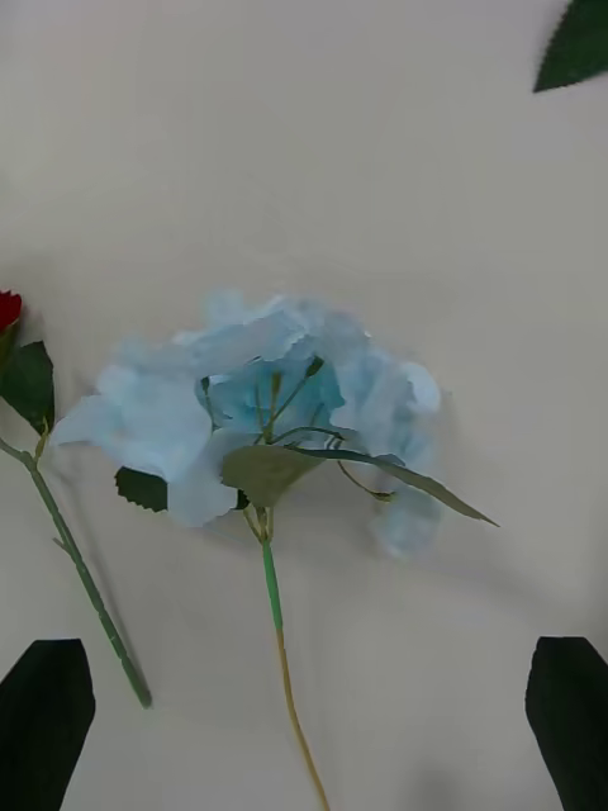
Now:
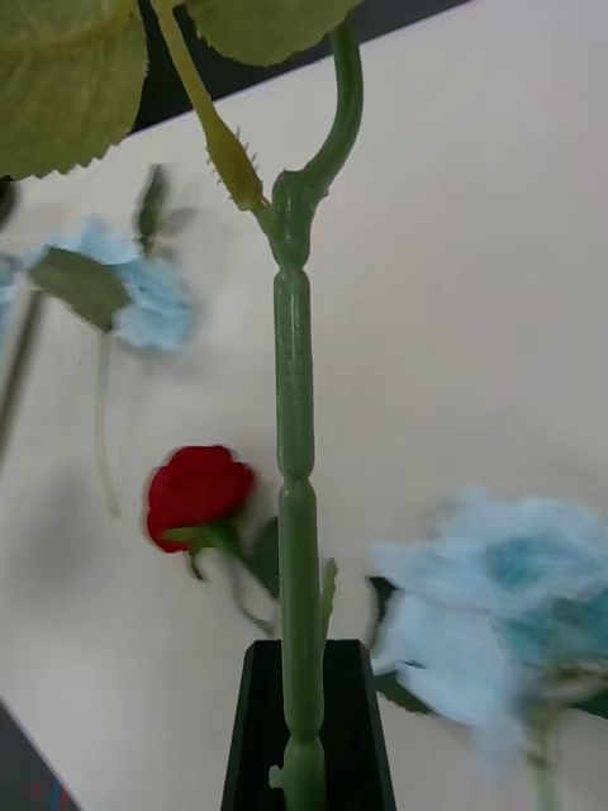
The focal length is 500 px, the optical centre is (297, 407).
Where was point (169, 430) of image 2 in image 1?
out of view
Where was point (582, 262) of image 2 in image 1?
[357, 67]
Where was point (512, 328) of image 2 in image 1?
[287, 137]
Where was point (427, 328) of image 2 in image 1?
[207, 136]
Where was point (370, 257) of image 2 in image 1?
[153, 52]
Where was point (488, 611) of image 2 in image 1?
[188, 371]
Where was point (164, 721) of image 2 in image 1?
out of view
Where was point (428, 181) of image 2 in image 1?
out of view
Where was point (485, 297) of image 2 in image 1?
[265, 102]
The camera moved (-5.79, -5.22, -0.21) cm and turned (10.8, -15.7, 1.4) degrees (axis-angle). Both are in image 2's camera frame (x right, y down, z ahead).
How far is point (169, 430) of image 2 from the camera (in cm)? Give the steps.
Match in image 1: out of view, so can't triangulate
Depth ≈ 48.4 cm
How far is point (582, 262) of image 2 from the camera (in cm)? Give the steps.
Match in image 1: (357, 67)
Lens distortion: small
With the camera's turn undone = (357, 67) rotated by (-10.8, 15.7, -1.4) degrees = (483, 171)
Parallax in x = 483 − 582 = -99 px
Pixels from centre = 483 − 297 = 186 px
Depth = (focal length × move right − pixels from centre × move ahead) ÷ parallax = (500 × (-5.79) − 186 × (-0.21)) ÷ (-99) = (-2895 − (-39.06)) ÷ (-99) = -2855.94 ÷ (-99) = 28.8 cm
